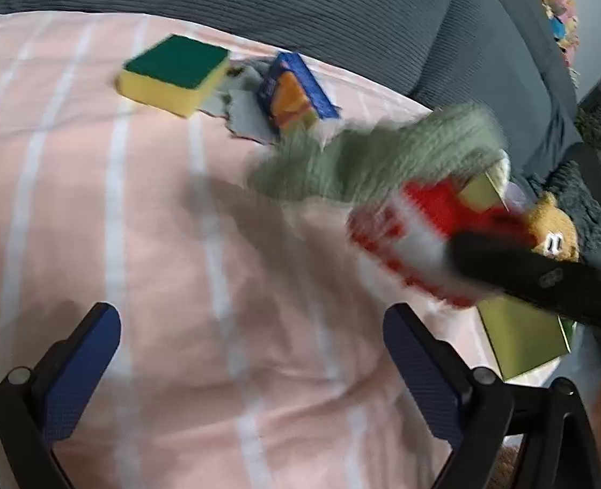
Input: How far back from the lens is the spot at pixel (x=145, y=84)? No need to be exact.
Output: 20 cm
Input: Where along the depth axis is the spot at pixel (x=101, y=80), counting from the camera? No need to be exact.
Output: 21 cm
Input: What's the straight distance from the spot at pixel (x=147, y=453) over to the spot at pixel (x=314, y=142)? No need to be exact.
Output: 15 cm
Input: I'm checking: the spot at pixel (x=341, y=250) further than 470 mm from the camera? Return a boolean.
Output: False
